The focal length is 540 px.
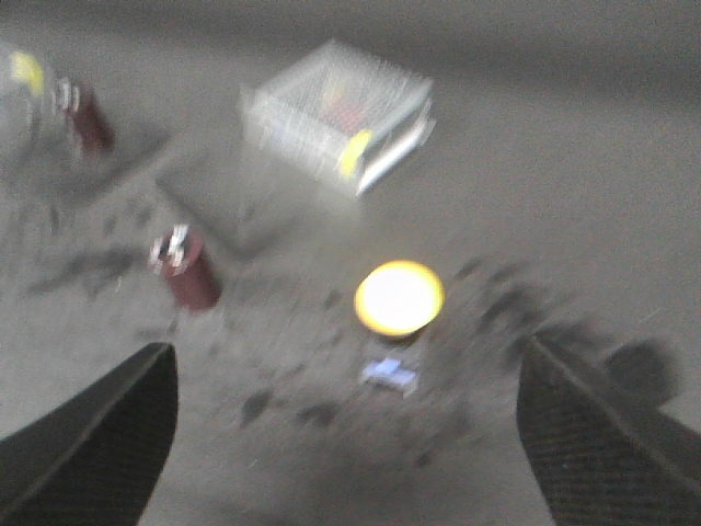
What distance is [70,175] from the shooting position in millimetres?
439

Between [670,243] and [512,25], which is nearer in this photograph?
[670,243]

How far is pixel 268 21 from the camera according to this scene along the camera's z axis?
0.57 m

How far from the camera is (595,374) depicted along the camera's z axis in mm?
101

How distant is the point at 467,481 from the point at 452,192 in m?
0.21

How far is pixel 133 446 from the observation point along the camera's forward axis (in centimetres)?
9.7

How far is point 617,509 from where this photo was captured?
8.3cm

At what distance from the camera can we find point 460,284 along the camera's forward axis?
35.7 centimetres

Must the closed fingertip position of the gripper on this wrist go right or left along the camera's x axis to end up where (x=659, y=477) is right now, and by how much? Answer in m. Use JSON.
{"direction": "right", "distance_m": 0.041}

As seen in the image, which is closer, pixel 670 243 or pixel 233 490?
pixel 233 490

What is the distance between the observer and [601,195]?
1.308ft

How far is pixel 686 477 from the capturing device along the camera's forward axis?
0.07m

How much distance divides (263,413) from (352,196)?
175mm

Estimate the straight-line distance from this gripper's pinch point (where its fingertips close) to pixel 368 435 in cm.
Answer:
19.3

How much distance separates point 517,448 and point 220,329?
18.7 centimetres

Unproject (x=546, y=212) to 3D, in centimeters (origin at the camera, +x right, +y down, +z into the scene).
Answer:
(14.1, -2.5, 39.2)

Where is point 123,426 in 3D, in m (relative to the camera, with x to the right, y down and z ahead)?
(-0.039, 0.031, 0.093)

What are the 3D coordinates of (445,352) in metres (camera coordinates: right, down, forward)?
(0.058, 0.064, 0.327)

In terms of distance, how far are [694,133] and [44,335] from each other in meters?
0.50

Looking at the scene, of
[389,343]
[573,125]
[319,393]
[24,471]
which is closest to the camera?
[24,471]

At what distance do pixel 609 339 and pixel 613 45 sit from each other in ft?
1.06

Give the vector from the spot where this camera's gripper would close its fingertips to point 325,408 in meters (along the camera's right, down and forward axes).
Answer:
(-0.013, 0.062, 0.189)

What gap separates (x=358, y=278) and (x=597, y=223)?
17.3cm

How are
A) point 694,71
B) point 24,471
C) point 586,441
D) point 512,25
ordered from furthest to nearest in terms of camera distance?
point 512,25 > point 694,71 > point 586,441 > point 24,471

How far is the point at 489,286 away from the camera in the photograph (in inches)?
13.95

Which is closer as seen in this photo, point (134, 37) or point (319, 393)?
point (319, 393)

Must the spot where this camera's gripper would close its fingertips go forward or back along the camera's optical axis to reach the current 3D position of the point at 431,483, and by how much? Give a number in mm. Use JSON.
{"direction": "forward", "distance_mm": 161}
